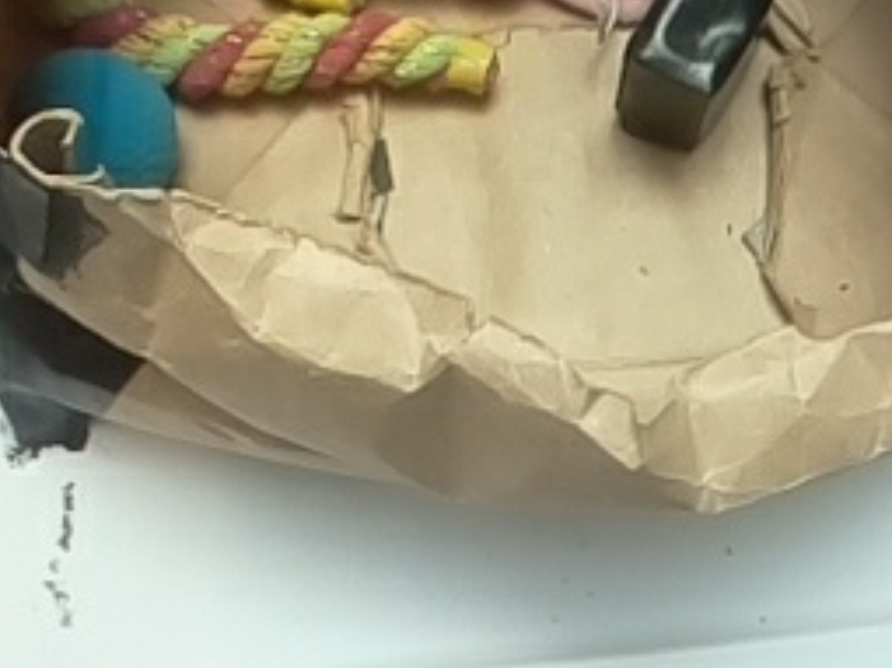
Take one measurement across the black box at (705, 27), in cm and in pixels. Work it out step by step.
Actual span ≈ 2.3 cm
Endpoints: (656, 2), (746, 48)
Apparent span = √((746 - 656)² + (48 - 2)²) = 101 px
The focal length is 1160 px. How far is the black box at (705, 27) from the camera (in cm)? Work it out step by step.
Distance = focal length × actual span / apparent span = 1160 × 2.3 / 101 = 26.4 cm
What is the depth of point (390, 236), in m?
0.286
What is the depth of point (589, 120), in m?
0.290
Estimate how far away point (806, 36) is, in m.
0.291
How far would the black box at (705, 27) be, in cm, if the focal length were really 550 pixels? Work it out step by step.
Distance = focal length × actual span / apparent span = 550 × 2.3 / 101 = 12.5 cm
